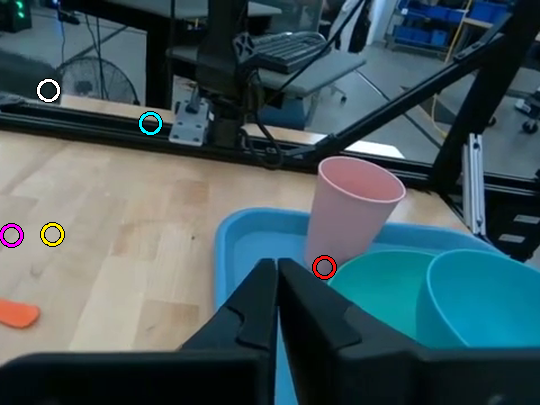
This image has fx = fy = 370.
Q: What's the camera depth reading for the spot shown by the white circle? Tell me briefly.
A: The spot shown by the white circle sits about 0.182 m away.
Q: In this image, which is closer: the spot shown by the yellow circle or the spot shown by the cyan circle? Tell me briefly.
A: The nearer one is the spot shown by the yellow circle.
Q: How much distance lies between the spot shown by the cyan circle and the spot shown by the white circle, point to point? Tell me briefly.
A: It's about 0.407 m.
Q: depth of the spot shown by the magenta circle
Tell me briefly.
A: Close to 0.334 m.
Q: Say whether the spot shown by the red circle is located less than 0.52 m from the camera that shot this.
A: Yes
